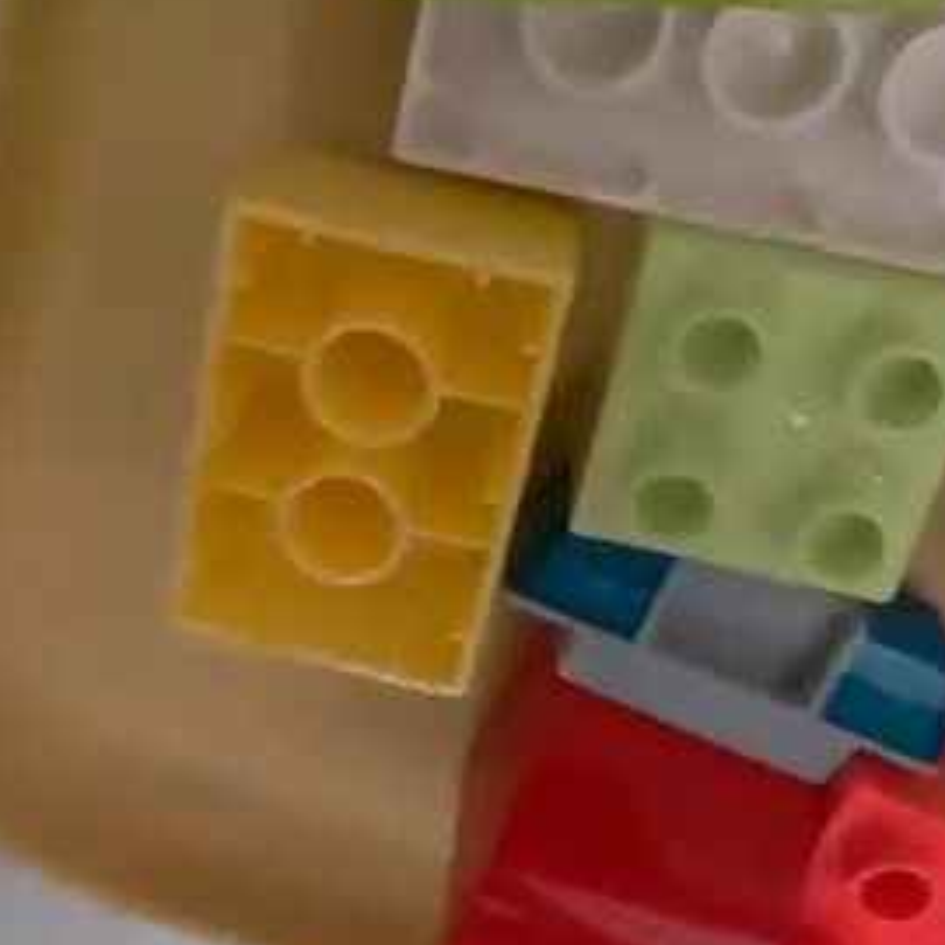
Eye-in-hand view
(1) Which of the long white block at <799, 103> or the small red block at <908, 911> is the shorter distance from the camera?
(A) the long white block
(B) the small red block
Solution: (A) the long white block
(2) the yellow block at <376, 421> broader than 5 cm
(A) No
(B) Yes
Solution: (A) No
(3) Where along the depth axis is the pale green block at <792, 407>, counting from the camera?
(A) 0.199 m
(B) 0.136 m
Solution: (B) 0.136 m
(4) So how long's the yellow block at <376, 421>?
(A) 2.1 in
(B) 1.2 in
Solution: (A) 2.1 in
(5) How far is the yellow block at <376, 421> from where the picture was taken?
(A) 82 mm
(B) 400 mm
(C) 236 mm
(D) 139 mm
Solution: (D) 139 mm
